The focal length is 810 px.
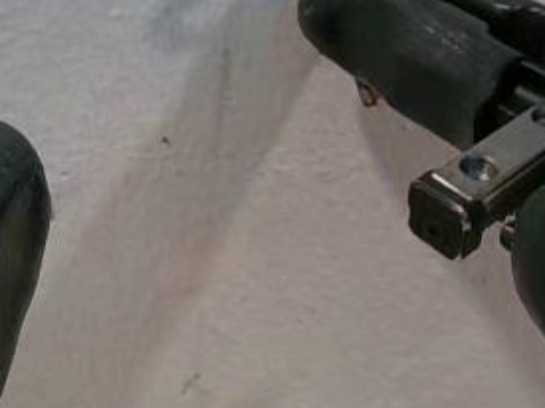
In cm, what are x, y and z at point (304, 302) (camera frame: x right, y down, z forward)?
(1.0, 3.2, 26.8)

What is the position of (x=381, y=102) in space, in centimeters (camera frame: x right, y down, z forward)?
(3.3, -3.1, 24.4)

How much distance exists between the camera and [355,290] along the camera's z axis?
269 millimetres

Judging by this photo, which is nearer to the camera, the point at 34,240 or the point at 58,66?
the point at 34,240

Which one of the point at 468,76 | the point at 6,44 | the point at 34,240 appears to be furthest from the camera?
the point at 6,44

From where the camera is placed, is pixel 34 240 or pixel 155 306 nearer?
pixel 34 240

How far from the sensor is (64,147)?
23.3cm

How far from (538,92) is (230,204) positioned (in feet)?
0.36

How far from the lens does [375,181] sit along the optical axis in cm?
25.4

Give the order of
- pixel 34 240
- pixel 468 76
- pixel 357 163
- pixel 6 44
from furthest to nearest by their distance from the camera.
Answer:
pixel 357 163, pixel 6 44, pixel 468 76, pixel 34 240

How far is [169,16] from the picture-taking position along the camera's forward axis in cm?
22.4

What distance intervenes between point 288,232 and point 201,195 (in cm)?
3.1

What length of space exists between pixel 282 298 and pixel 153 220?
0.05 meters

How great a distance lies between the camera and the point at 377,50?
0.19 meters

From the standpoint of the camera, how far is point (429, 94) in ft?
0.59

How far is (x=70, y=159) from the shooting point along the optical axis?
235 mm

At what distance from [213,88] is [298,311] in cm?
8.2

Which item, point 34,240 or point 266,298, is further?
point 266,298

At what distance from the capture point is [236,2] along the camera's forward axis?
0.23m

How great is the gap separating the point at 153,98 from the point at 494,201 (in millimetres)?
125

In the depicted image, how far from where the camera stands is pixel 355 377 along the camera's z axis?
0.28 meters

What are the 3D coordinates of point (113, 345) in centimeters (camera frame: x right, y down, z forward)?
(-5.1, 4.6, 26.2)
